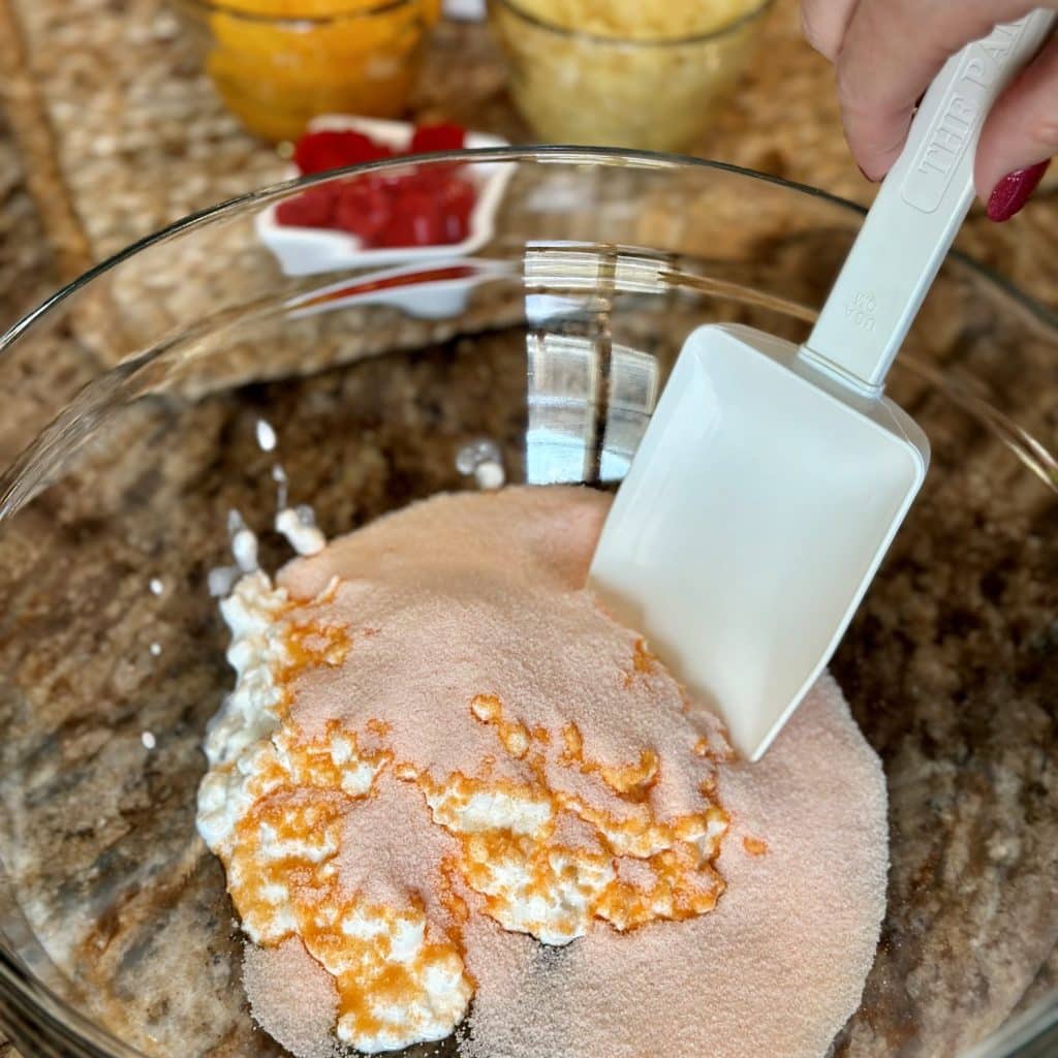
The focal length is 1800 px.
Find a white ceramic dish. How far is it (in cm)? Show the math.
Pixel: (349, 246)
Opposite edges: (267, 246), (512, 172)
Size in the image = √((512 - 267)² + (246 - 172)²) = 256 px
Actual size ≈ 10.5 cm
Distance from the camera = focal length · actual size / size in the image = 1800 · 10.5 / 256 = 73.8 cm
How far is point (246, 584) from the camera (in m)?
0.670
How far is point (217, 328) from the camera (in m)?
0.733
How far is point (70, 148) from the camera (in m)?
0.863
